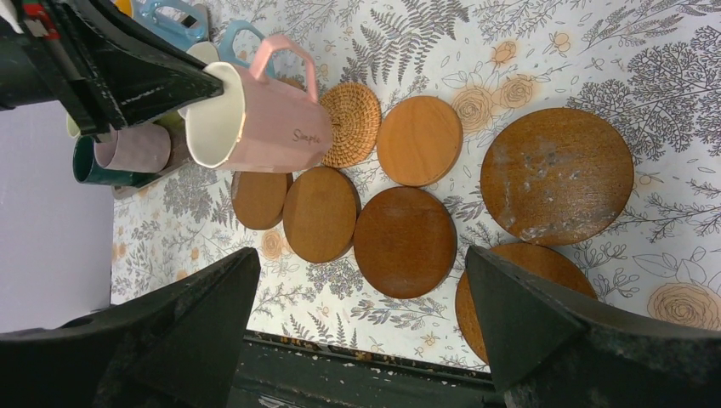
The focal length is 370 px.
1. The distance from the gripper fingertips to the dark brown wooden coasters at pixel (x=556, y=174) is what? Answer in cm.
I estimate 20.8 centimeters.
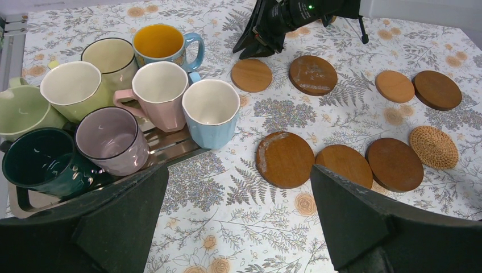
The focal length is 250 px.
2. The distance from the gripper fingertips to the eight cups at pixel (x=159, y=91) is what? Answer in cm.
I estimate 31.4 centimeters.
